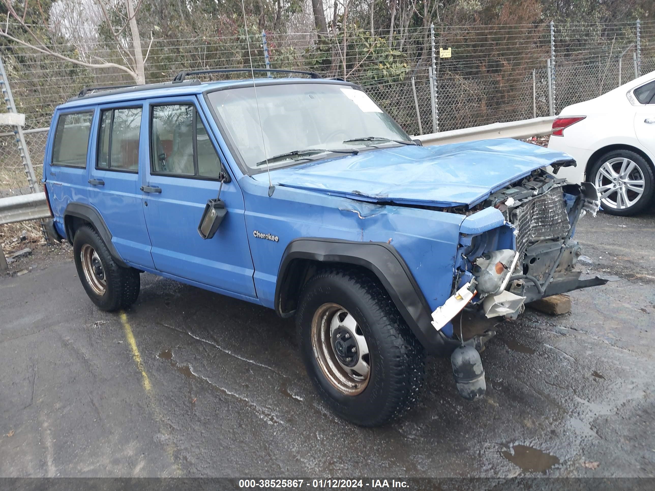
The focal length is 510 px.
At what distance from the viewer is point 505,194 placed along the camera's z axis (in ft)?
8.89

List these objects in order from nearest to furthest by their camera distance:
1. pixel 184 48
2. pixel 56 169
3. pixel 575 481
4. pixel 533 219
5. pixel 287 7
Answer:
pixel 575 481, pixel 533 219, pixel 56 169, pixel 184 48, pixel 287 7

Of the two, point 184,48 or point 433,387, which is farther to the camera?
point 184,48

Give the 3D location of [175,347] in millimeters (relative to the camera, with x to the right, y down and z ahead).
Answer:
(-1239, 829, 4137)

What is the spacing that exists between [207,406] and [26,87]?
8.19 m

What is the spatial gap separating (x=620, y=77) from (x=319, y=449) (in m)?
14.0

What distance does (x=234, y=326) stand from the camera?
14.4ft

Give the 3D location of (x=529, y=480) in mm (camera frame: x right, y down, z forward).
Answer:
(969, 1125, 2434)

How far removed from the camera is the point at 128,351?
4.14 m

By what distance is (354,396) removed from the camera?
2863 mm

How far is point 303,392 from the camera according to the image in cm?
333

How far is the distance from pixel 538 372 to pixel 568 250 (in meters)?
0.82

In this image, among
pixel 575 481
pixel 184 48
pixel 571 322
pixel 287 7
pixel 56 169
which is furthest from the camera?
pixel 287 7

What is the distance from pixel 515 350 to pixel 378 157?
166cm

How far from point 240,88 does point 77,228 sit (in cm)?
244

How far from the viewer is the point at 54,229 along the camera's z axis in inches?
213

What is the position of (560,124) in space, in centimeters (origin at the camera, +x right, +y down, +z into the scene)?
(296, -154, 647)

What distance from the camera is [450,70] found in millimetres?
11906

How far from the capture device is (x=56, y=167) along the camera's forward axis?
5.11m

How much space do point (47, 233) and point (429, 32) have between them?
366 inches

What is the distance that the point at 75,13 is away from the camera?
1341 centimetres

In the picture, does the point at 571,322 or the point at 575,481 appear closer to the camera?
the point at 575,481

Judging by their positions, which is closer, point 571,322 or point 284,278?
point 284,278
